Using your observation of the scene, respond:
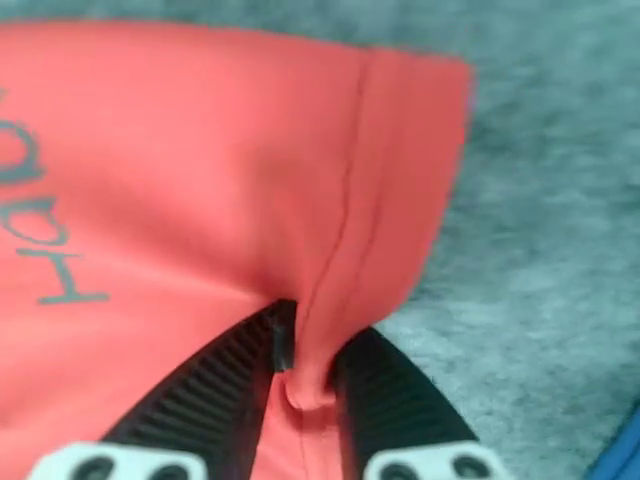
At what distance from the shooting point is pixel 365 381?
0.325 ft

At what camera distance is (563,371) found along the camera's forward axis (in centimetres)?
14.5

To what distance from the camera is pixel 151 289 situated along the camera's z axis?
13.4cm

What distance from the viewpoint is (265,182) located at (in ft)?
0.38

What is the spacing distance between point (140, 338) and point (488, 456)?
0.11 m

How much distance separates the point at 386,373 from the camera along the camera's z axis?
0.10 metres

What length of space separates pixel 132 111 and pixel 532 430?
0.17m

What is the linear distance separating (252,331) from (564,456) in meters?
0.14

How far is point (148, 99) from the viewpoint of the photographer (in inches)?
4.26

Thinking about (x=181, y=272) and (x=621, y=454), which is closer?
(x=181, y=272)

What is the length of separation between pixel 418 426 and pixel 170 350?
8.7 centimetres

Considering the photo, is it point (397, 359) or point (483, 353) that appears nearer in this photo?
point (397, 359)

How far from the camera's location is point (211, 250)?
126mm

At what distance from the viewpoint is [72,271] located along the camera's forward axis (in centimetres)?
13.0

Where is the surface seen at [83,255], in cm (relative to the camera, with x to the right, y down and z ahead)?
(-6.9, 0.4, 12.7)

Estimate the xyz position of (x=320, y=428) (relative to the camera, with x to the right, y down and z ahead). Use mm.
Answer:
(-3, 58, 140)

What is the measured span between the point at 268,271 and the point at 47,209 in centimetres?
6.0

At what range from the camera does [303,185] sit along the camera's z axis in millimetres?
117

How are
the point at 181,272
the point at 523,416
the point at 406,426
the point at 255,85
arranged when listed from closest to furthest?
the point at 406,426 → the point at 255,85 → the point at 181,272 → the point at 523,416

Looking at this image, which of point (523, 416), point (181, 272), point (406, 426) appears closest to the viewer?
point (406, 426)

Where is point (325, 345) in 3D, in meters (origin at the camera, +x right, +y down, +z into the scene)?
(-0.001, 0.028, 0.122)
